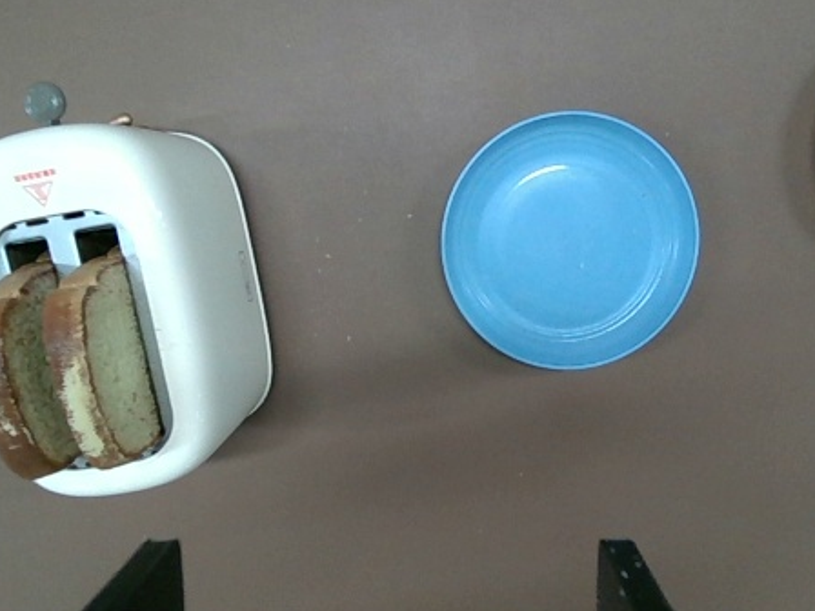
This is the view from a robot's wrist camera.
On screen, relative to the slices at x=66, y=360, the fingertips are lower.
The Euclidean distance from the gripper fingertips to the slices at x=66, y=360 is 9.6in.
